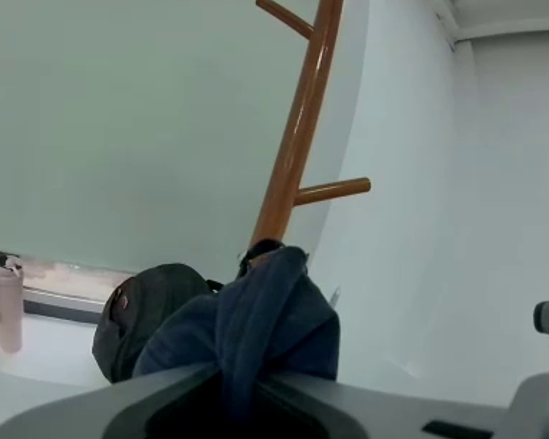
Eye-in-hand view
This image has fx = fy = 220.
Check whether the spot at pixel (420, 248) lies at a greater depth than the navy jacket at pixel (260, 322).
yes
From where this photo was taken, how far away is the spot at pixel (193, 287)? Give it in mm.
468 millimetres, roughly.
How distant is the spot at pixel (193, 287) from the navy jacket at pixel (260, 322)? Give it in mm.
That's roughly 438 millimetres.
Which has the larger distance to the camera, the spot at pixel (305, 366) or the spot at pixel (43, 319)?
The more distant is the spot at pixel (43, 319).
